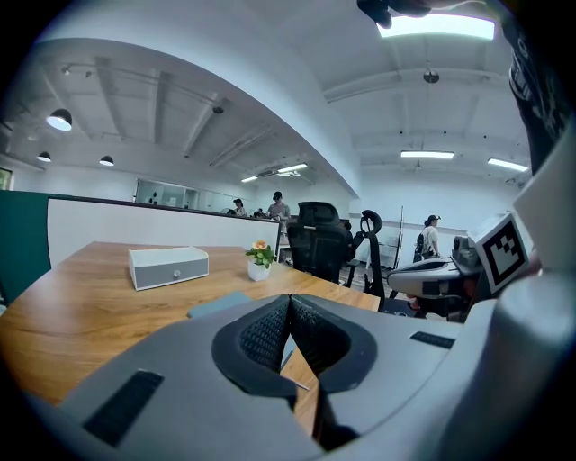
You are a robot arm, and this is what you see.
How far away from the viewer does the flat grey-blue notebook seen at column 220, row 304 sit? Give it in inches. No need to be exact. Roughly 12 in from the viewpoint.
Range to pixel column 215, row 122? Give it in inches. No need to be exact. Pixel column 215, row 122 sits about 118 in away.
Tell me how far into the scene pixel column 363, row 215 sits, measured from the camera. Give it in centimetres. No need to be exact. Pixel column 363, row 215 sits about 95 cm away.
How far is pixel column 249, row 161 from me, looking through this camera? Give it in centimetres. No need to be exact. That's 519 cm.
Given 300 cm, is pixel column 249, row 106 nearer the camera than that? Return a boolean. true
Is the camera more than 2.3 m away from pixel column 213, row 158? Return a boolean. true
